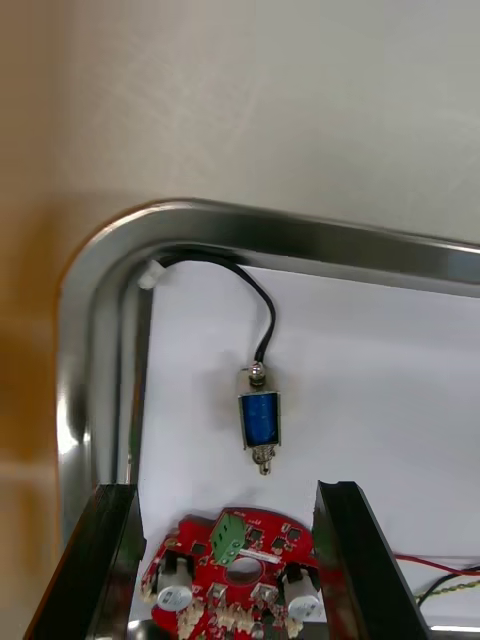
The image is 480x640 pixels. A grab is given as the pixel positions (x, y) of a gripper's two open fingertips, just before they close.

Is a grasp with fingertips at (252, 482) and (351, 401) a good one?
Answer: No

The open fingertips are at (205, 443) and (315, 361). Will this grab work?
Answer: Yes

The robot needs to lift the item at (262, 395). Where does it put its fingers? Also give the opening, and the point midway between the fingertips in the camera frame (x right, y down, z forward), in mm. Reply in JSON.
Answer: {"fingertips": [[212, 421], [304, 409]], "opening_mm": 38, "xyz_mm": [11, 43, 161]}

